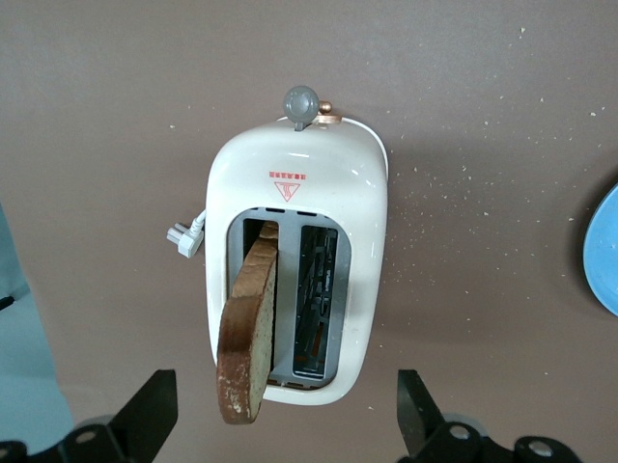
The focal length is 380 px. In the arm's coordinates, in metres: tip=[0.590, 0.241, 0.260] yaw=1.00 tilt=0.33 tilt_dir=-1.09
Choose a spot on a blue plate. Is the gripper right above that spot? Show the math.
Blue plate: at (602, 235)
Where the gripper would land: (325, 260)
Gap right in the image ≈ 0.259 m
Gap up in the image ≈ -0.022 m, ignoring height (the point only appears above the landing spot because of the viewpoint)
Image right, in the arm's axes = (cos(yaw), sin(yaw)) = (cos(1.00), sin(1.00)) = (0.540, 0.841)
Image up, in the arm's axes = (-sin(yaw), cos(yaw)) = (-0.841, 0.540)
Move = gap right · image right + gap up · image up = 0.259 · (0.540, 0.841) + (-0.022) · (-0.841, 0.540) = (0.158, 0.206) m
New position = tip + move = (0.590, 0.241) + (0.158, 0.206) = (0.748, 0.447) m
Distance to move = √(0.158² + 0.206²) = 0.260 m
Lined up (within 0.02 m)? 0.260 ≥ 0.02, so no
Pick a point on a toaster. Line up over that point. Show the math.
Toaster: at (307, 173)
Where the gripper would land: (325, 260)
Gap right in the image ≈ -0.009 m
Gap up in the image ≈ 0.068 m
Image right, in the arm's axes = (cos(yaw), sin(yaw)) = (cos(1.00), sin(1.00)) = (0.540, 0.841)
Image up, in the arm's axes = (-sin(yaw), cos(yaw)) = (-0.841, 0.540)
Move = gap right · image right + gap up · image up = -0.009 · (0.540, 0.841) + 0.068 · (-0.841, 0.540) = (-0.062, 0.029) m
New position = tip + move = (0.590, 0.241) + (-0.062, 0.029) = (0.528, 0.270) m
Distance to move = √((-0.062)² + 0.029²) = 0.068 m
Already lined up (within 0.02 m)? 0.068 ≥ 0.02, so no
